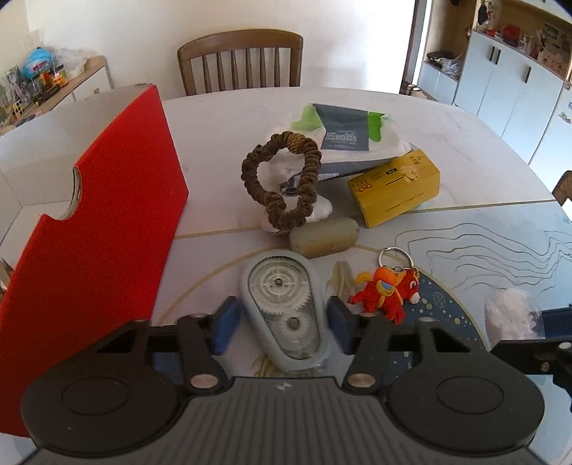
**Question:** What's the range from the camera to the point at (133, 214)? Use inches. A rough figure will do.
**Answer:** 6

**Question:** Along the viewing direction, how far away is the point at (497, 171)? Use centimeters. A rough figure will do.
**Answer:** 28

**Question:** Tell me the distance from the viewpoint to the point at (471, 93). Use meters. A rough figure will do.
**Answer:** 1.65

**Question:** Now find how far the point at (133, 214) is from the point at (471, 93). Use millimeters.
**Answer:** 2609

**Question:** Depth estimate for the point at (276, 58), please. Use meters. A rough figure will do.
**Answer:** 0.84

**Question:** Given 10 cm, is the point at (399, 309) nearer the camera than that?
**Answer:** no

